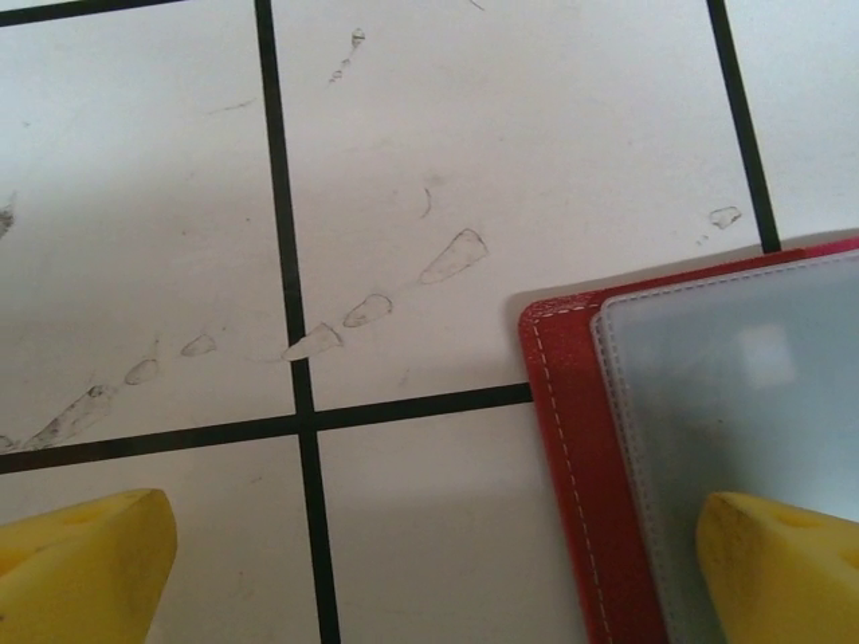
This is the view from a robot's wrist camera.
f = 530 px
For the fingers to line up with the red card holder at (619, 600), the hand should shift 0.035 metres right.
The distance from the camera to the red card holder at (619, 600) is 0.100 metres.
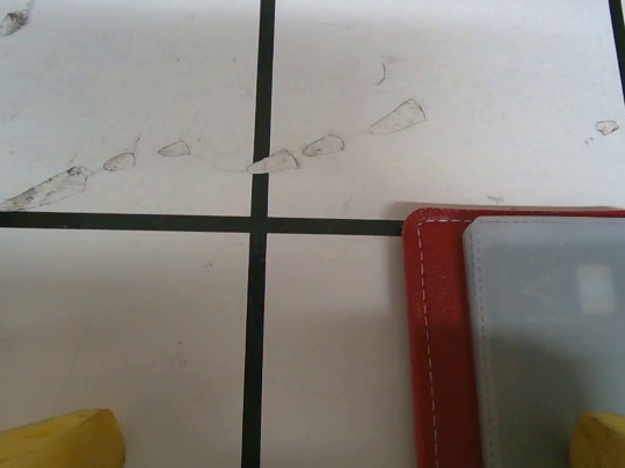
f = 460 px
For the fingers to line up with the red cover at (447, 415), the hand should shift 0.022 metres right.
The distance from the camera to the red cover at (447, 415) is 0.098 metres.
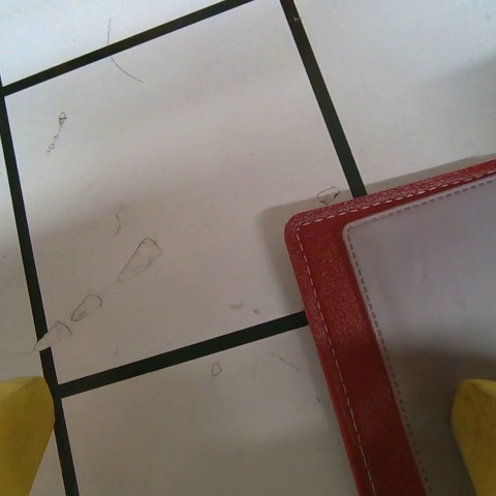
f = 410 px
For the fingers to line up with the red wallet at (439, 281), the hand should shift 0.046 metres right.
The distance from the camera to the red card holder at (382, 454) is 0.096 metres.
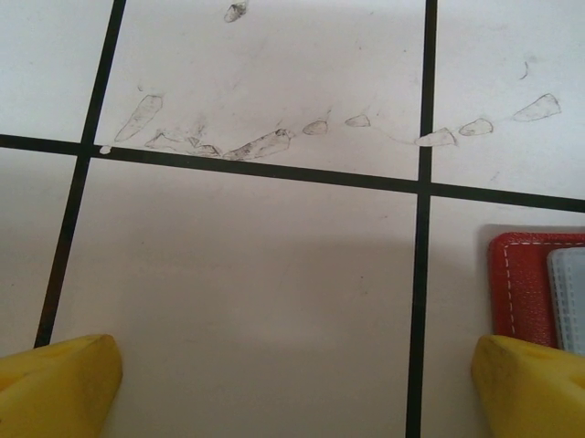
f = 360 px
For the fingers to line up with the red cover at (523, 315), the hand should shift 0.061 metres right.
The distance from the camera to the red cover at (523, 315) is 0.096 metres.
